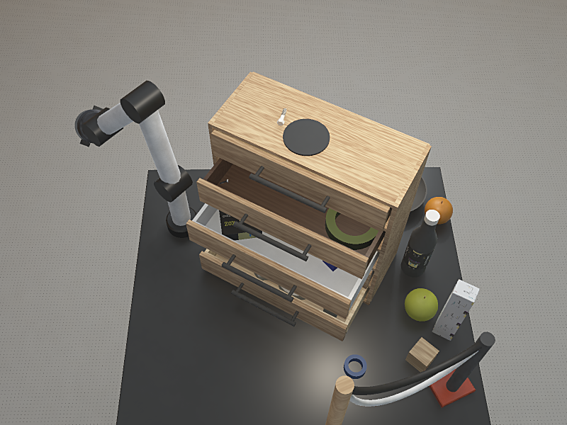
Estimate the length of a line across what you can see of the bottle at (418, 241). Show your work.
True size: about 5.6 cm
Opposite edges: (410, 238), (433, 248)
Apparent size = sqrt((433 - 410)^2 + (248 - 238)^2) = 25 px
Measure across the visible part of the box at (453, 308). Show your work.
True size: about 4.8 cm
Opposite edges: (445, 304), (465, 315)
Apparent size = sqrt((465 - 445)^2 + (315 - 304)^2) = 23 px
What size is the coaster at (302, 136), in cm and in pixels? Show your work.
True size: about 9.1 cm
Opposite edges: (283, 134), (329, 140)
Apparent size = sqrt((329 - 283)^2 + (140 - 134)^2) = 46 px
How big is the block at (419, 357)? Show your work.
True size: about 6.2 cm
Opposite edges: (413, 366), (430, 344)
Apparent size = sqrt((430 - 413)^2 + (366 - 344)^2) = 28 px
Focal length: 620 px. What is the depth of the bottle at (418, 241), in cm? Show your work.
Depth = focal length * true size / apparent size = 620 * 5.6 / 25 = 138.9 cm
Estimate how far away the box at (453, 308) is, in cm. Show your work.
Depth = focal length * true size / apparent size = 620 * 4.8 / 23 = 129.4 cm
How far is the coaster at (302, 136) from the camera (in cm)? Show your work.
Depth = focal length * true size / apparent size = 620 * 9.1 / 46 = 122.7 cm
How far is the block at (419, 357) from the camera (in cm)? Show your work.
Depth = focal length * true size / apparent size = 620 * 6.2 / 28 = 137.3 cm
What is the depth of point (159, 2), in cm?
338.0
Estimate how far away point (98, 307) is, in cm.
238.9
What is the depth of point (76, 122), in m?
1.47
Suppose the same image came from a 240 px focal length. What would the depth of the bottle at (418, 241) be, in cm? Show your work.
Depth = focal length * true size / apparent size = 240 * 5.6 / 25 = 53.8 cm
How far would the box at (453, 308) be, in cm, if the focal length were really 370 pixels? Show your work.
Depth = focal length * true size / apparent size = 370 * 4.8 / 23 = 77.2 cm
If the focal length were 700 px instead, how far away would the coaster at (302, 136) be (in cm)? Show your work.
Depth = focal length * true size / apparent size = 700 * 9.1 / 46 = 138.5 cm
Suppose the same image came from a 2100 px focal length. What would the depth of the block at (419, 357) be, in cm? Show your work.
Depth = focal length * true size / apparent size = 2100 * 6.2 / 28 = 465.0 cm
